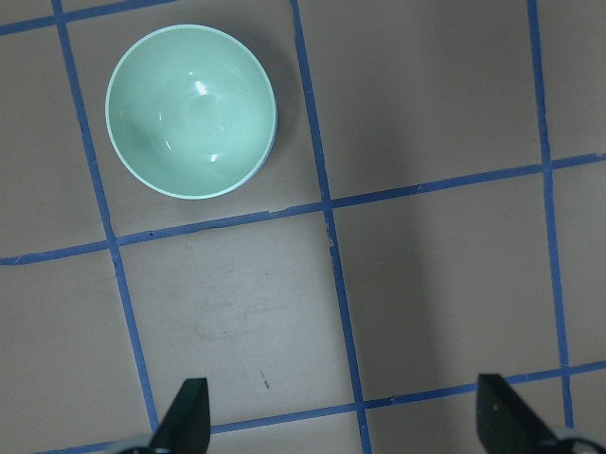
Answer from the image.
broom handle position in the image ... not in frame
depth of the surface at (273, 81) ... 46.2 cm
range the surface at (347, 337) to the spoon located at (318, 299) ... no spoon visible
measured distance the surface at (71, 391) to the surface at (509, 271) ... 52.2 cm
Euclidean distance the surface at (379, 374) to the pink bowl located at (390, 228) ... not in this picture
